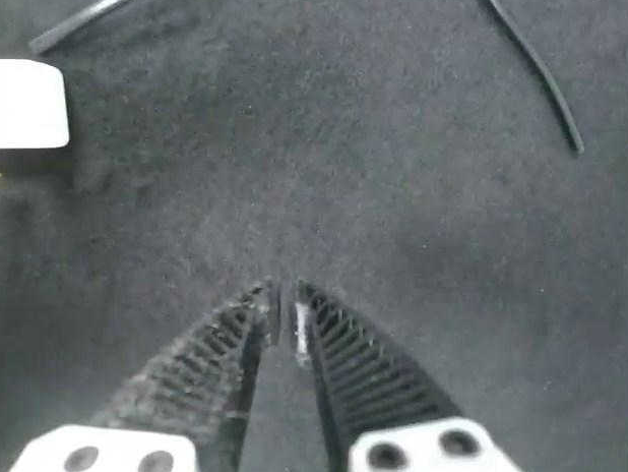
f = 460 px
Query: Figure out whether the surface at [588, 283] or the surface at [65, 95] is nearer the camera.
Result: surface at [65, 95]
Query: How far does the surface at [140, 213] lie from the point of view of this shot (cm)?
Result: 18.4
Query: Identify whichever of the surface at [395, 95] and the surface at [624, 353] lies farther from the camera.
Result: surface at [624, 353]
Query: Where along the depth axis is the surface at [221, 200], counting from the camera (cm)?
Result: 18.4
Query: What's the distance to the surface at [340, 56] from the camera position (cm)?
Result: 17.4
